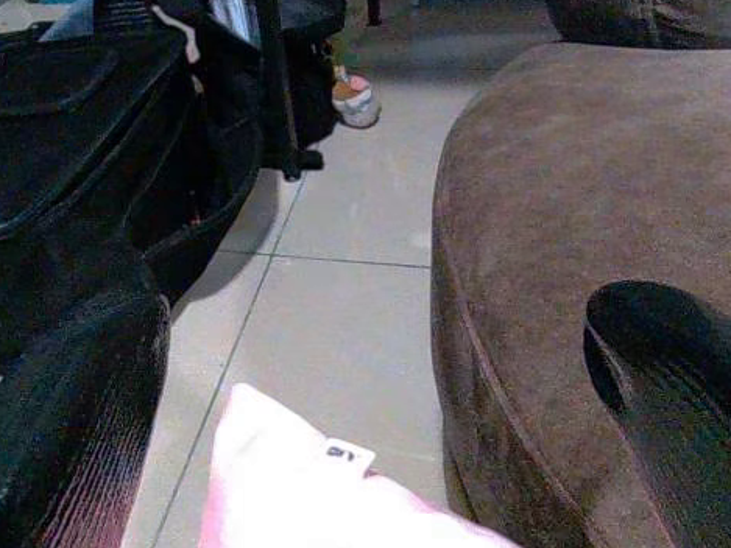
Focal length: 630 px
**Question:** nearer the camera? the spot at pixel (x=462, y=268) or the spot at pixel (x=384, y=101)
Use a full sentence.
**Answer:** Of the spot at pixel (x=462, y=268) and the spot at pixel (x=384, y=101), the one in front from the camera's view is the spot at pixel (x=462, y=268).

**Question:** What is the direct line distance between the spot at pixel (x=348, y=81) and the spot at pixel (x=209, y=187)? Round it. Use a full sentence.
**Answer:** The distance of the spot at pixel (x=348, y=81) from the spot at pixel (x=209, y=187) is about 0.32 m.

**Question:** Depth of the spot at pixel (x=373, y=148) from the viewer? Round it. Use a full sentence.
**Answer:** The spot at pixel (x=373, y=148) appears at a camera distance of 1.03 m.

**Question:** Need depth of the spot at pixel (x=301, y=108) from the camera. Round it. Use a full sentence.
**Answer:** In this image, the depth of the spot at pixel (x=301, y=108) is roughly 0.99 m.

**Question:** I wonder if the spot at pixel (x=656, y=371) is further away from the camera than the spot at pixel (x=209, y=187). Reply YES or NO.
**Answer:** NO

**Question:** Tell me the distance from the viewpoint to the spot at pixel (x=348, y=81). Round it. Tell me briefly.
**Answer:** The spot at pixel (x=348, y=81) sits 1.03 m from the camera.

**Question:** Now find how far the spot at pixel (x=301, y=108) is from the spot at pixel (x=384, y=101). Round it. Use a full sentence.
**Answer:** The segment joining the spot at pixel (x=384, y=101) and the spot at pixel (x=301, y=108) has a length of 0.20 m.

